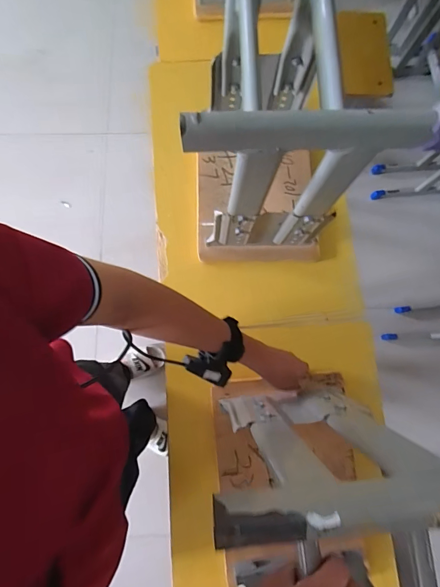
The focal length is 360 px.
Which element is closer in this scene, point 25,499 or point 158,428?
point 25,499

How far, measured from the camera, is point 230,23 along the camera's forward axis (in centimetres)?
47.9

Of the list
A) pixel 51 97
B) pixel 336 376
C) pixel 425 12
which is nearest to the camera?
pixel 336 376

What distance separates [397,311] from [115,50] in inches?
66.15

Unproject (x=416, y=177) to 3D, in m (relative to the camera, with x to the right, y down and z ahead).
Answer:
(0.749, -0.446, 1.352)

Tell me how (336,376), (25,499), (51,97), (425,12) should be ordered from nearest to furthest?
(25,499) → (336,376) → (425,12) → (51,97)

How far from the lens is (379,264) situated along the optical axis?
1477mm

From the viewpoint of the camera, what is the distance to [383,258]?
4.811ft

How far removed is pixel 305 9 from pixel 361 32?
0.886 meters

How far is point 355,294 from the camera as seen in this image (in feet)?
2.319

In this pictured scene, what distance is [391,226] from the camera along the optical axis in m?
1.437

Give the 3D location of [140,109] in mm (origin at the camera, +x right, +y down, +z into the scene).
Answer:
(-394, -924, 1706)

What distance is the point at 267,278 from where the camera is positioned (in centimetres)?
70.2

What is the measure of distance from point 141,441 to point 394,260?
1150 millimetres

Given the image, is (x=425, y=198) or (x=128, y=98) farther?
(x=128, y=98)

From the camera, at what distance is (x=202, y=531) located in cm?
63.8

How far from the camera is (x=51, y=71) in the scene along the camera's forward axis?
1.561m

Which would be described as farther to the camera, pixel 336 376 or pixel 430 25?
pixel 430 25

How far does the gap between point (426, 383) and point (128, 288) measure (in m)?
1.274

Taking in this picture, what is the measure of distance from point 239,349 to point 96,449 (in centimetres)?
21.8

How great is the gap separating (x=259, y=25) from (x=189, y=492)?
0.991 metres

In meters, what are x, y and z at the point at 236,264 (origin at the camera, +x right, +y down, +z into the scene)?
(0.033, -0.059, 0.698)

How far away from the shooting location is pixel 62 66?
5.157 ft
